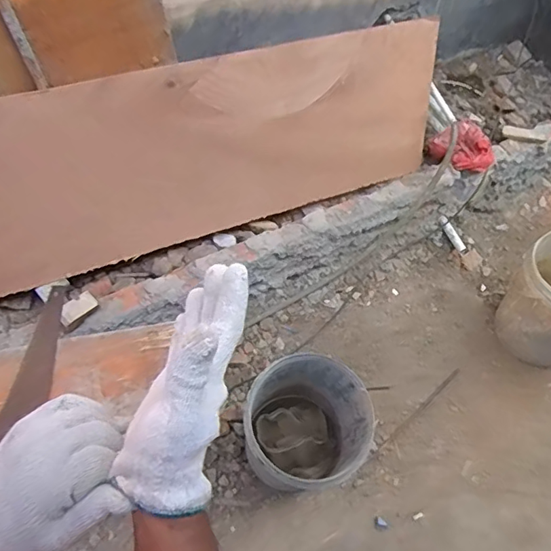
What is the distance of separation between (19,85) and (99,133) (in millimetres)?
217

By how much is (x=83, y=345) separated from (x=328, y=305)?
84.2 centimetres

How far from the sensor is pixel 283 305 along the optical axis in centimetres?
181.5

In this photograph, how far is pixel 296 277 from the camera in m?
1.838

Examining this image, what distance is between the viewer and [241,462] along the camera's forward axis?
1.583 meters

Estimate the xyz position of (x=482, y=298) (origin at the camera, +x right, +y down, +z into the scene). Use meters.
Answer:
(0.778, 0.085, 1.924)

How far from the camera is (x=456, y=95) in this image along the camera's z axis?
2226 millimetres

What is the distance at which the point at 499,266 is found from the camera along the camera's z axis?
203.2 centimetres

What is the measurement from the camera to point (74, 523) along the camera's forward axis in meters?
0.389

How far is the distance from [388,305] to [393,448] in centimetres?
48.6

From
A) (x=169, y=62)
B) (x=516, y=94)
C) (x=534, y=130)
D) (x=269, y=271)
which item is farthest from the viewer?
(x=516, y=94)

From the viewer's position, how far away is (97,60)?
1.263 metres

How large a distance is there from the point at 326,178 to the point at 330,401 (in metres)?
0.737

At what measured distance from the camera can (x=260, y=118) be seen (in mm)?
1501

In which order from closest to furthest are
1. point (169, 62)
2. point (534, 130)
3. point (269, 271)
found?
point (169, 62), point (269, 271), point (534, 130)

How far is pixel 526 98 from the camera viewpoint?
7.458ft

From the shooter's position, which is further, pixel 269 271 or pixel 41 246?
pixel 269 271

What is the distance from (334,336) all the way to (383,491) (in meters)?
0.504

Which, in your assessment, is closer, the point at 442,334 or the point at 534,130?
the point at 442,334

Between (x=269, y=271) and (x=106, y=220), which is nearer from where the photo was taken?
(x=106, y=220)

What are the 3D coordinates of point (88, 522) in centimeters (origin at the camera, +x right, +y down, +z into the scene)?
(-13.8, 18.2, 38.7)

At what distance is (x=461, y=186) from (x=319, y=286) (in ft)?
2.183

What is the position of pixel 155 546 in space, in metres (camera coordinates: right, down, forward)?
(-0.084, 0.191, 0.369)
